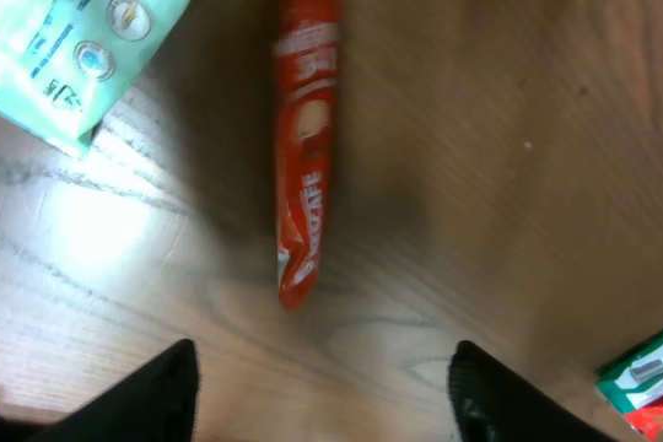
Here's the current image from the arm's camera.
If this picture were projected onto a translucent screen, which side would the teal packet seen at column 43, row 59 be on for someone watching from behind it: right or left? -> right
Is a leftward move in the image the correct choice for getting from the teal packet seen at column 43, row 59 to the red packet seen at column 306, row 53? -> no
